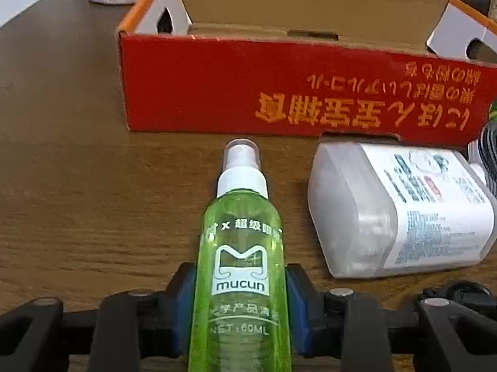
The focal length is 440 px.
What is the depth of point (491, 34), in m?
0.365
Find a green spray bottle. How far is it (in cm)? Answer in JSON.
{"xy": [239, 339], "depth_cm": 11.6}
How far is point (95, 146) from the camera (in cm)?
27.3
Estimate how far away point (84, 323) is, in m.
0.092
